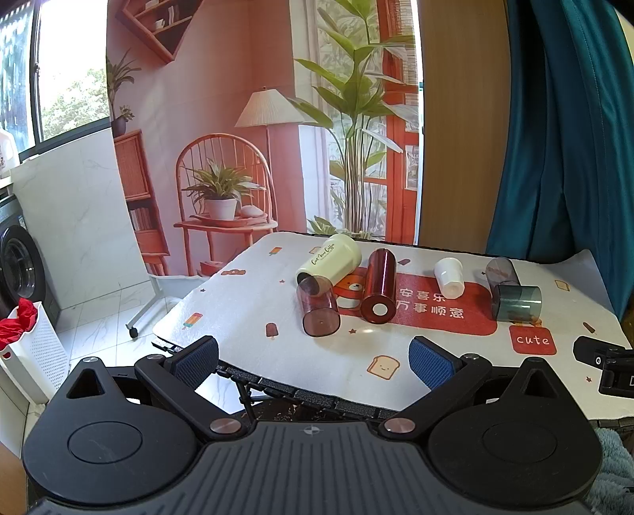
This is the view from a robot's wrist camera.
Input: From which side of the photo should a sideways-moving cover start so that the grey-blue tumbler at column 516, row 303 stays visible longer than the smoky pink tumbler at column 317, row 308, right or left?
Output: left
Input: If the grey-blue tumbler at column 516, row 303 tows the dark red tumbler at column 379, row 291 behind it, which way is the pair heading in the image, left or right?
Output: right
Input: Copying the photo's arrangement of the smoky pink tumbler at column 317, row 308 and the small white cup at column 448, row 277 onto a shelf, which side would the smoky pink tumbler at column 317, row 308 occupy, left or right?
Output: left
